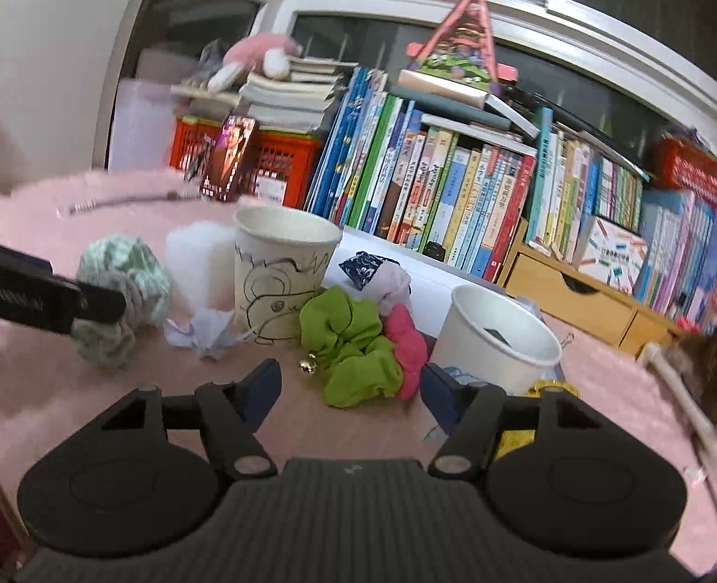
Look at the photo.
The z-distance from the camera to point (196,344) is 0.204 m.
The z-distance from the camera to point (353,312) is 0.228 m.
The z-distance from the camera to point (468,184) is 0.547 m.
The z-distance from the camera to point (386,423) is 0.208 m.
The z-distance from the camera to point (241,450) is 0.060 m.
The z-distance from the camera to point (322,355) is 0.216 m.
